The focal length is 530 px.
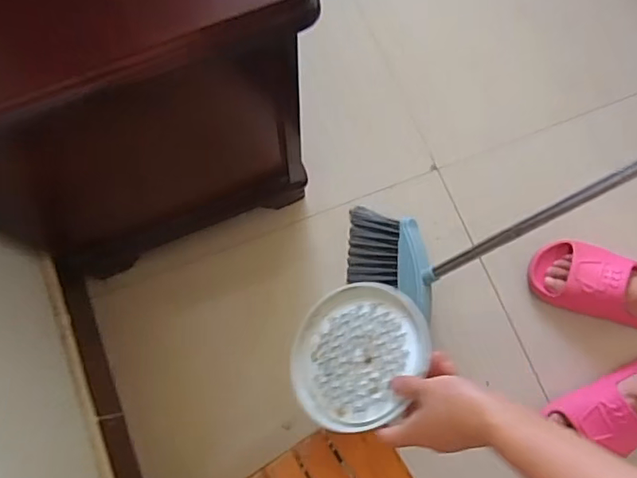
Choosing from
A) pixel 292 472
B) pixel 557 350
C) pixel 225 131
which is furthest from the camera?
pixel 557 350

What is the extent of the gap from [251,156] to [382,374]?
400 millimetres

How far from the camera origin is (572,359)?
2.788ft

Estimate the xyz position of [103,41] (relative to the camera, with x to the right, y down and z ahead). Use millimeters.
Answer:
(-348, -320, 861)

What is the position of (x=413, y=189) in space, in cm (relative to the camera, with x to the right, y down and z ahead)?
(15.6, -8.2, 87.6)

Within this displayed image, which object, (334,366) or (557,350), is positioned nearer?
(334,366)

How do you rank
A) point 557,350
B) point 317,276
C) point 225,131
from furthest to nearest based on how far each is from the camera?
1. point 317,276
2. point 557,350
3. point 225,131

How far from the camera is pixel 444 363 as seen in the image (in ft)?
1.579

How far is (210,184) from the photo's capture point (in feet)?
2.547

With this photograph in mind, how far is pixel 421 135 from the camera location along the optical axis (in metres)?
0.953

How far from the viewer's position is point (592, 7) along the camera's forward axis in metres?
1.207

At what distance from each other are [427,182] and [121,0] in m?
0.560

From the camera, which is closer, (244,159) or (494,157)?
(244,159)

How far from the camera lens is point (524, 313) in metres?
0.877

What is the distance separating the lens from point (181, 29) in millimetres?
884

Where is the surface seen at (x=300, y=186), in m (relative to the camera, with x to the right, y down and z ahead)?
(-0.027, -0.078, 0.801)

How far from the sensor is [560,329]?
0.867 m

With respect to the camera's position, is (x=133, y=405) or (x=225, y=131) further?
(x=133, y=405)

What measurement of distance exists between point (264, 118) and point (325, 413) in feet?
1.422

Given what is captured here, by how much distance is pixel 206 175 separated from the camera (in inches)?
30.18

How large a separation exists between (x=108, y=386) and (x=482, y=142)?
0.756 meters

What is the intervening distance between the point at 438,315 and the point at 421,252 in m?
0.244

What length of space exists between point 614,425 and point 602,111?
52.0 cm
